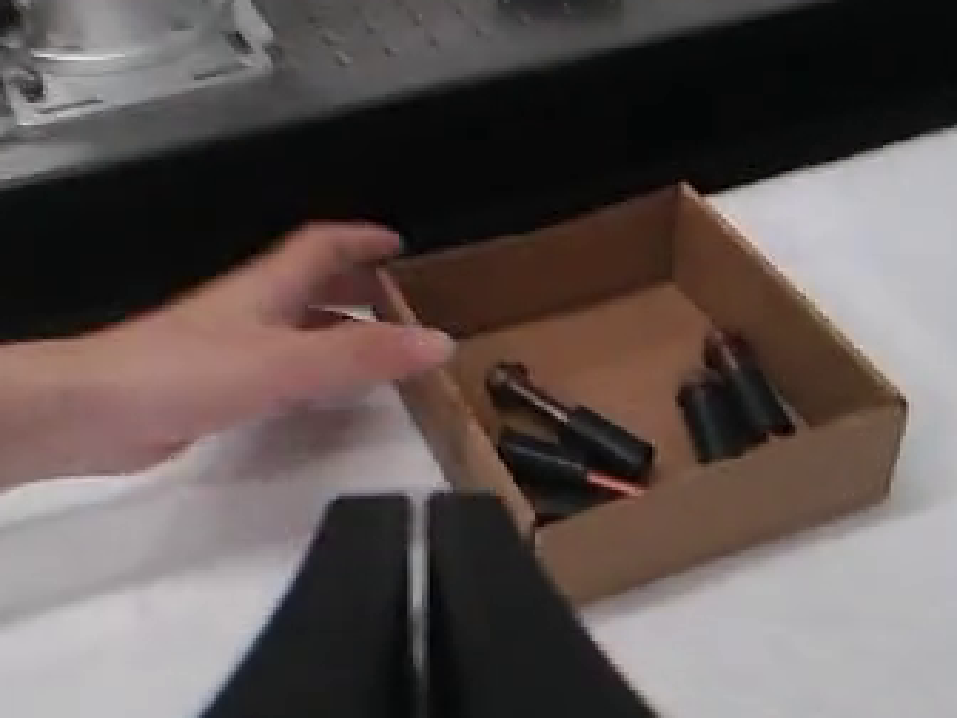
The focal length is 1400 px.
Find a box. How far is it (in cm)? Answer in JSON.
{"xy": [605, 303], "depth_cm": 62.6}
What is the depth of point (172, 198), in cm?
65.8
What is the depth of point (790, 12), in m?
0.729
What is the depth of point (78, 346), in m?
0.483
